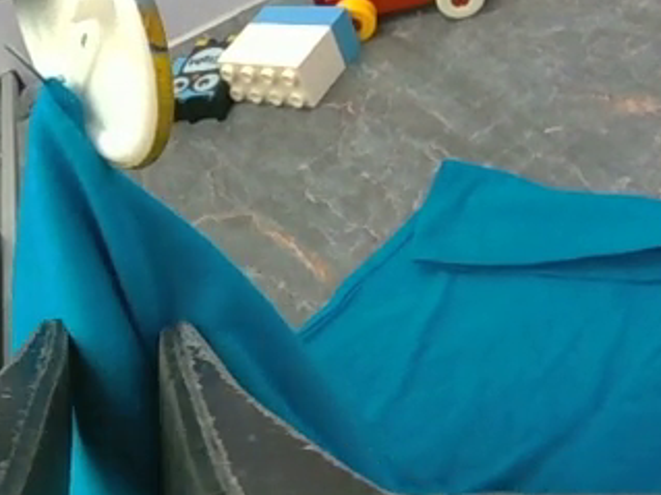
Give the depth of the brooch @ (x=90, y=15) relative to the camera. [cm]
About 11cm.
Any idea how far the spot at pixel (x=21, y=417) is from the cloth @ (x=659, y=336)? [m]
About 0.31m.
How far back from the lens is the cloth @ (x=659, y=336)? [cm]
About 37cm.
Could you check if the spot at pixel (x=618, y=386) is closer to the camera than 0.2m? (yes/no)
No.
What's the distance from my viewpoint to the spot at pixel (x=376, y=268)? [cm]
About 43cm.
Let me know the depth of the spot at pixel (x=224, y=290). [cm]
About 15cm.
